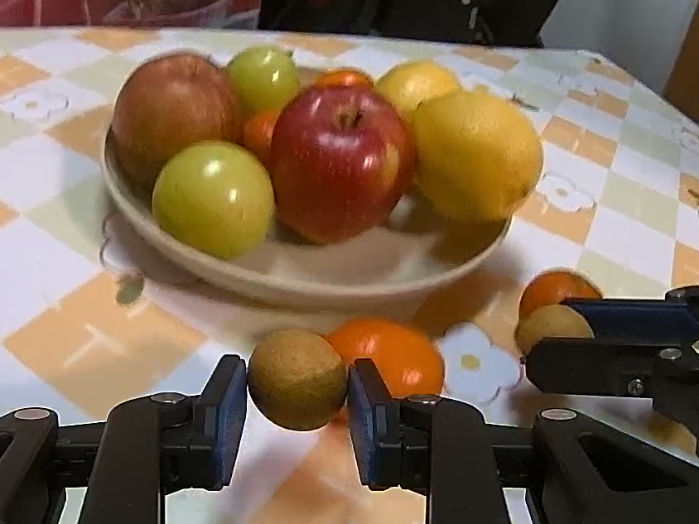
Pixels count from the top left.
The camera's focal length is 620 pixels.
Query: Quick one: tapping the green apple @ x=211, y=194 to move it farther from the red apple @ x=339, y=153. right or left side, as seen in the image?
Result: Right.
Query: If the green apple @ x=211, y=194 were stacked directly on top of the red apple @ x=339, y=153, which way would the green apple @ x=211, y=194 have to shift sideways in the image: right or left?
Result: Right.
